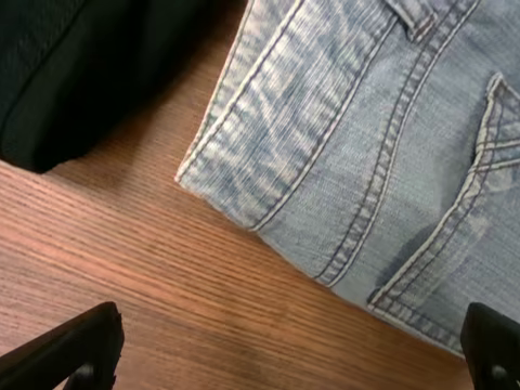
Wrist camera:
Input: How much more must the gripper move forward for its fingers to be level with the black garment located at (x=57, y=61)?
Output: 6.4 centimeters
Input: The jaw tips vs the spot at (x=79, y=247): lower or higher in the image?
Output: Lower
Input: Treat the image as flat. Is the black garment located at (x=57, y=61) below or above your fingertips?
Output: Above
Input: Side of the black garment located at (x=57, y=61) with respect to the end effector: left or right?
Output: Left
